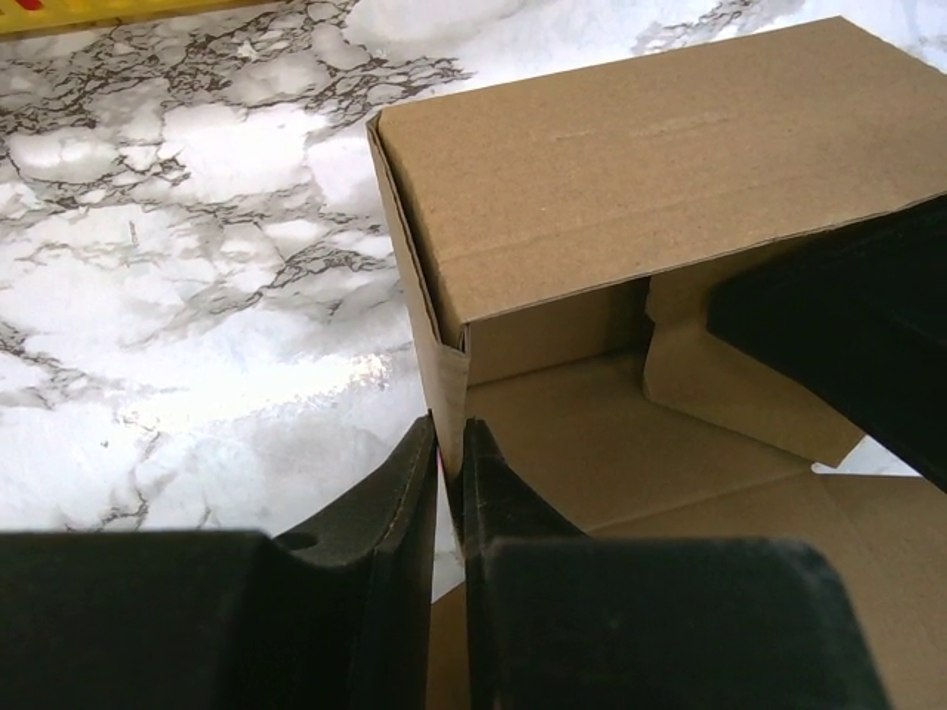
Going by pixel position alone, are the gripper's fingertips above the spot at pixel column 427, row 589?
Yes.
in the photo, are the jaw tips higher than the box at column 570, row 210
No.
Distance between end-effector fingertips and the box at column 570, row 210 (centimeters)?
I'd put it at 7.4 cm.
